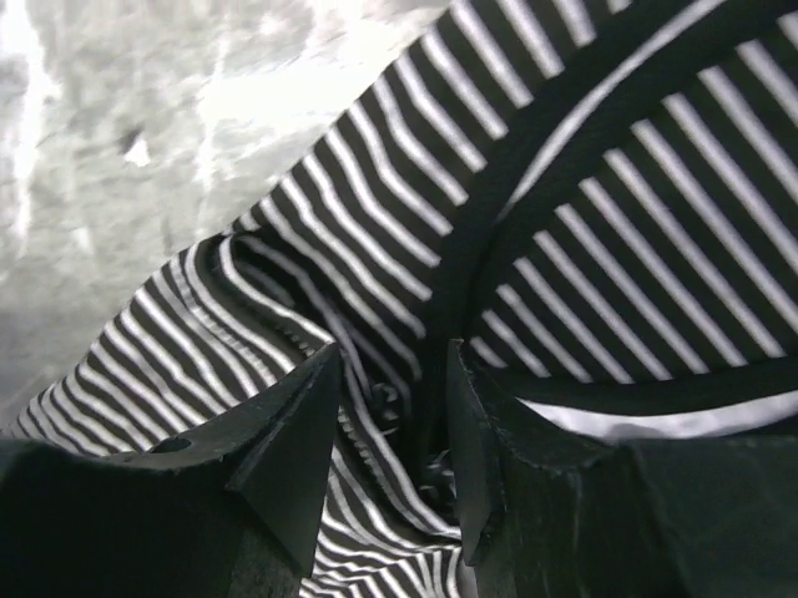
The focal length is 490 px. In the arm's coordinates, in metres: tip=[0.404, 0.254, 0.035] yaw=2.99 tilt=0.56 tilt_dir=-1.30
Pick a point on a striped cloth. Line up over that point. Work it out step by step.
Striped cloth: at (646, 273)
Where the gripper would land: (399, 344)
Error right in the picture ≈ 0.071 m
Error up in the picture ≈ 0.027 m
Picture right, in the arm's axes = (cos(yaw), sin(yaw)) = (cos(2.99), sin(2.99)) = (-0.989, 0.151)
Picture up, in the arm's axes = (-sin(yaw), cos(yaw)) = (-0.151, -0.989)
Move = error right × picture right + error up × picture up = 0.071 × (-0.989, 0.151) + 0.027 × (-0.151, -0.989) = (-0.074, -0.016) m
Target = tip + move = (0.404, 0.254) + (-0.074, -0.016) = (0.330, 0.238) m
Distance to move = √((-0.074)² + (-0.016)²) = 0.076 m
Lined up before moving (within 0.02 m)? 0.076 ≥ 0.02, so no
